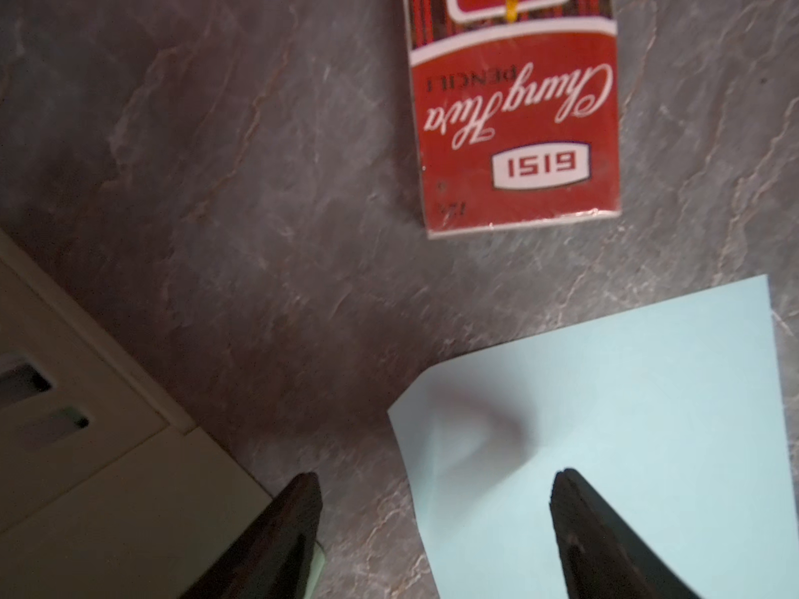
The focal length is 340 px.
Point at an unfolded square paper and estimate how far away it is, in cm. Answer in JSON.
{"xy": [635, 415], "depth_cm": 10.5}
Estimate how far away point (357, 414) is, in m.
0.111
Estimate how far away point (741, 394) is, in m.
0.102
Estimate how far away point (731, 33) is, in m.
0.086
